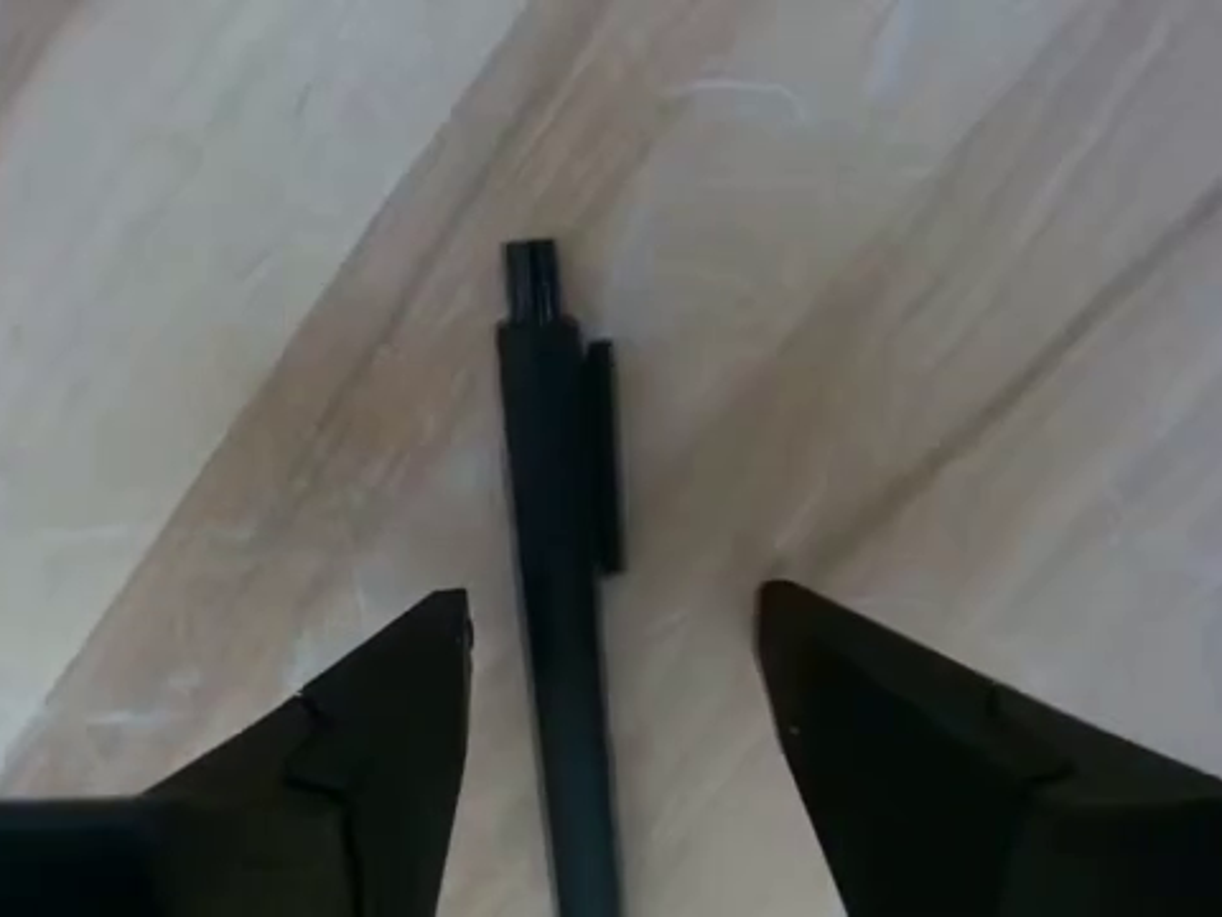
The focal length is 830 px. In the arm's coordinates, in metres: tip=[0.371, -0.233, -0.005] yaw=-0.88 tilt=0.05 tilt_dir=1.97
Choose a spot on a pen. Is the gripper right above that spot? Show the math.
Pen: pixel (553, 510)
Spot straight below the gripper: (608, 588)
Offset right in the image ≈ -0.008 m
Offset up in the image ≈ 0.013 m
Image right, in the arm's axes = (cos(yaw), sin(yaw)) = (cos(-0.88), sin(-0.88)) = (0.637, -0.771)
Image up, in the arm's axes = (-sin(yaw), cos(yaw)) = (0.771, 0.637)
Move = offset right * image right + offset up * image up = -0.008 * (0.637, -0.771) + 0.013 * (0.771, 0.637) = (0.005, 0.014) m
Goal = tip + move = (0.371, -0.233) + (0.005, 0.014) = (0.376, -0.219) m
Length of the move = sqrt(0.005^2 + 0.014^2) = 0.015 m
Lined up (within 0.02 m)? 0.015 < 0.02, so yes
